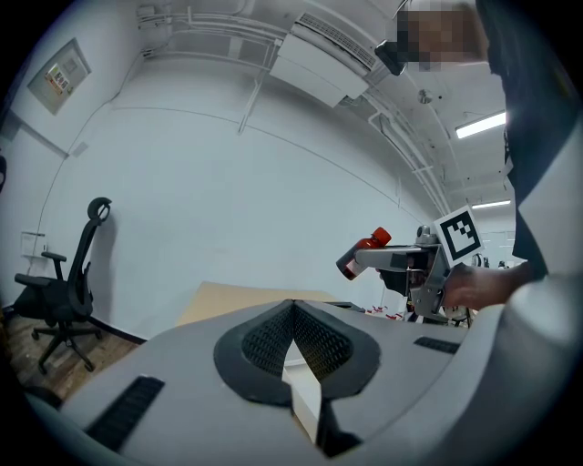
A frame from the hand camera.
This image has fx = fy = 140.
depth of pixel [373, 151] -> 1.86m or so.
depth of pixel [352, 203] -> 1.53m or so.
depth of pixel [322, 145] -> 1.41m or so.
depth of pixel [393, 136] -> 1.37m or so.
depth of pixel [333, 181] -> 1.43m or so.
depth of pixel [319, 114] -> 1.43m or so.
